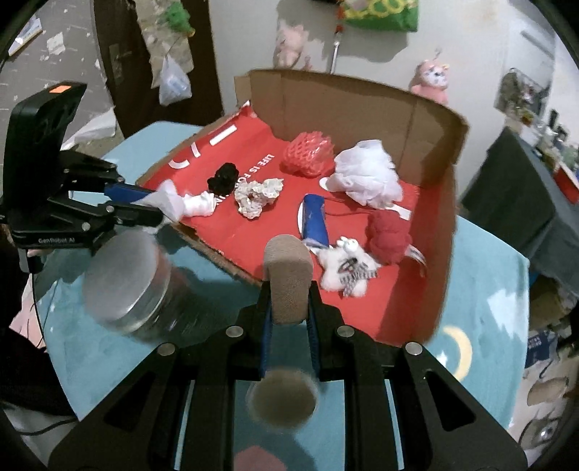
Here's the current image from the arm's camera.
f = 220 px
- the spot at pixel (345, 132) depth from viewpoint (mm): 314
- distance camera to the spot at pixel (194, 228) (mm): 246
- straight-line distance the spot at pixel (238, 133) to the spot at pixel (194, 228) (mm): 198
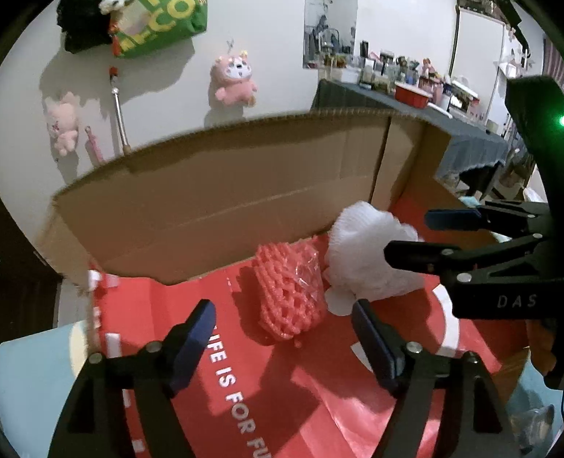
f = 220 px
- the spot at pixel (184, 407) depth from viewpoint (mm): 119
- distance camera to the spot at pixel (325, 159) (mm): 174
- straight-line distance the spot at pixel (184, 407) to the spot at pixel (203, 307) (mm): 108
